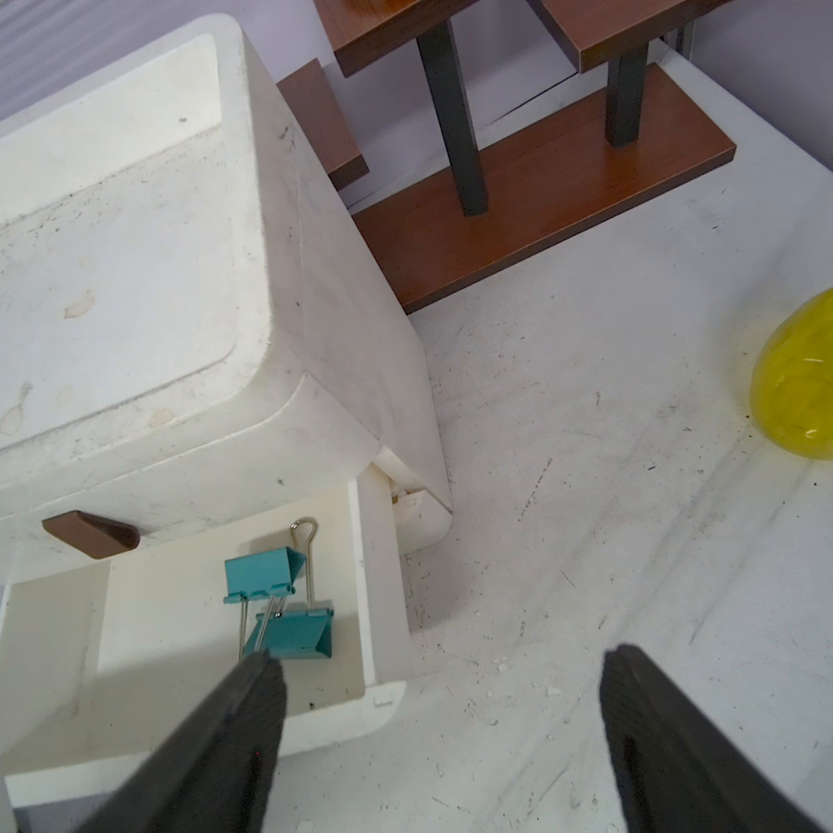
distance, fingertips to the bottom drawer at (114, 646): 33.9 centimetres
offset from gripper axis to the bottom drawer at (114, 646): 22.7 centimetres left; 19.7 centimetres down
